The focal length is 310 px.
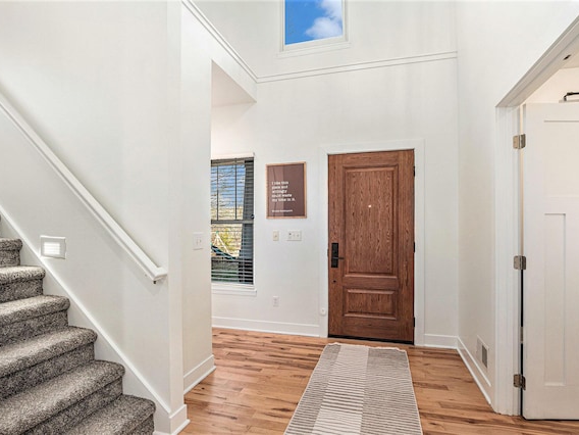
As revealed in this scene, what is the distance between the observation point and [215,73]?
10.1 ft

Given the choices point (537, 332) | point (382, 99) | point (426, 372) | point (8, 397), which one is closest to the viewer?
point (8, 397)

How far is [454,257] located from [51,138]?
12.1 feet

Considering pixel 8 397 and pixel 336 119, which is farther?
pixel 336 119

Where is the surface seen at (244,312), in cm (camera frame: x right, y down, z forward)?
(-55, 117, 387)

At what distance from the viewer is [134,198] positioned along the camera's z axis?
6.65 ft

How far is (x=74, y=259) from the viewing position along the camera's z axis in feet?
6.99

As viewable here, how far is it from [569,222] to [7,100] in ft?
13.2

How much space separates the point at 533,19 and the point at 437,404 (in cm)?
248

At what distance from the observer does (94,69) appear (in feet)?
7.01

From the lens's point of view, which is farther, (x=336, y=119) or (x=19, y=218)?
(x=336, y=119)

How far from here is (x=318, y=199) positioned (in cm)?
361

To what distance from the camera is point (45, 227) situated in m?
2.21

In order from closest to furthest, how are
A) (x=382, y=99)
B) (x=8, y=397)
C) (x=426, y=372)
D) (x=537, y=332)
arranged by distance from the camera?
(x=8, y=397) → (x=537, y=332) → (x=426, y=372) → (x=382, y=99)

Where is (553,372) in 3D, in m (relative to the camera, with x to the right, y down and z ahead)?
(1.74, 1.02, 2.01)

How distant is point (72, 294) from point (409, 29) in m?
4.04

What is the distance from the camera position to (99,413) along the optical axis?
5.95 feet

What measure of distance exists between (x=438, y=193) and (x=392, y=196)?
1.55ft

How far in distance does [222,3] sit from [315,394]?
4561 mm

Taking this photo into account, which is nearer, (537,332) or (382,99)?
(537,332)

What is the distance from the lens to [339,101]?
359 centimetres

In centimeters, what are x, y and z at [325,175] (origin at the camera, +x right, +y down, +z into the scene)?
(42, -49, 359)

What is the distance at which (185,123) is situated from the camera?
2.49m
